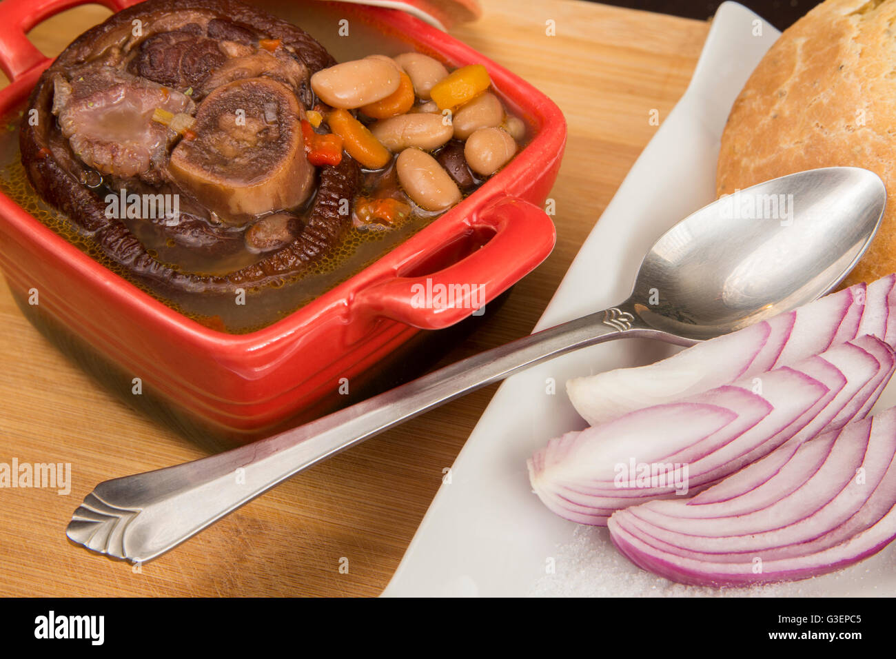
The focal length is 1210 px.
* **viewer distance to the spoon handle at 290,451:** 24.8 centimetres.
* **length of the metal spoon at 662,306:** 20.8 centimetres.
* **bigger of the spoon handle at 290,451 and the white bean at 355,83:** The spoon handle.
